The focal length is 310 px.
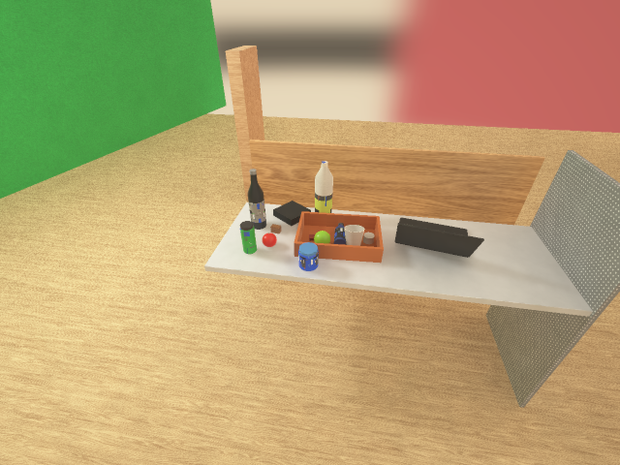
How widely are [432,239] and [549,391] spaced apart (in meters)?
1.08

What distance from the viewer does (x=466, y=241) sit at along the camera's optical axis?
1235mm

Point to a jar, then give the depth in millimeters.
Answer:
(248, 237), 1331 millimeters

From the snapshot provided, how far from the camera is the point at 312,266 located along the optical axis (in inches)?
50.41

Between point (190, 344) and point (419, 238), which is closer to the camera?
point (419, 238)

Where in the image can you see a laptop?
(436, 237)

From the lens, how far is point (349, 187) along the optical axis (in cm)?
180.9

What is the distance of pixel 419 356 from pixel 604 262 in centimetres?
97.4

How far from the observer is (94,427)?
4.746ft

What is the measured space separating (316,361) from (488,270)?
99.4 cm

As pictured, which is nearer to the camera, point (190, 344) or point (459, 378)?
point (459, 378)

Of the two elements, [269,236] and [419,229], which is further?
[269,236]

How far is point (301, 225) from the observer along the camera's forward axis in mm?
1469

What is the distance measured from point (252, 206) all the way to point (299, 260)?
38.2 centimetres

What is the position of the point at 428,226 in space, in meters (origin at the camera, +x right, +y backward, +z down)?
(0.591, -1.548, -0.031)

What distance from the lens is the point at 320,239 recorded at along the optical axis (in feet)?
4.53

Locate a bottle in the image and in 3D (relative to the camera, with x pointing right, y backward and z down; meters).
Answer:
[324, 190], at (0.067, -1.487, -0.202)

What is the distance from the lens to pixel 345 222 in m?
1.54

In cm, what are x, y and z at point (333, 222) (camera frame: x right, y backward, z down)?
(11.8, -154.4, -5.1)

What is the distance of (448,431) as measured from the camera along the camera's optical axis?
1431 mm
